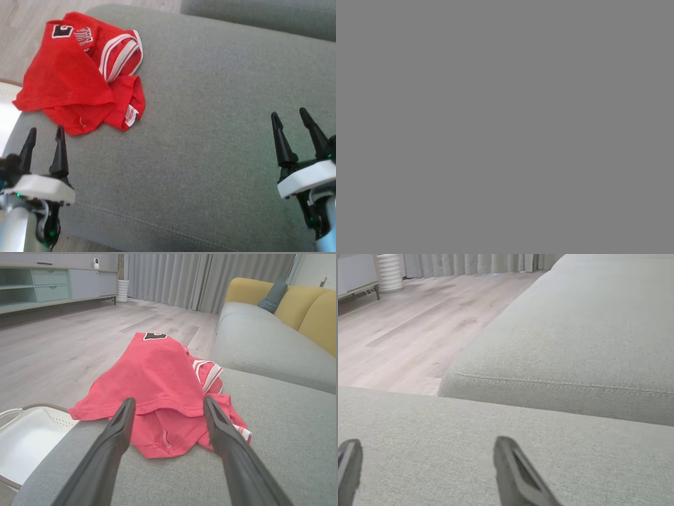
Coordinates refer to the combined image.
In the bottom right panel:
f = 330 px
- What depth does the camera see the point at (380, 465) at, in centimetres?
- Roughly 30.0 cm
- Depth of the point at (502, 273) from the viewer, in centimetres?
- Roughly 378.0 cm
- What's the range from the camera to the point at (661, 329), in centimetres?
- Roughly 68.3 cm
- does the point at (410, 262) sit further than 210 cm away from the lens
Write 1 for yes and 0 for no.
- 1
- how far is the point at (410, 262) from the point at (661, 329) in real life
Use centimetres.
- Roughly 392.7 cm
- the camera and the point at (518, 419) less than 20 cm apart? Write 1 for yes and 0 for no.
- 0
